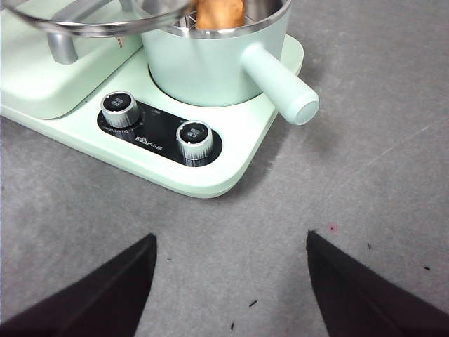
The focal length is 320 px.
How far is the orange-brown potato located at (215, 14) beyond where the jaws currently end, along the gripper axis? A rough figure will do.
23 centimetres
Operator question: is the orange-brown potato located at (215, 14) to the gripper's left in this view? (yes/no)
yes
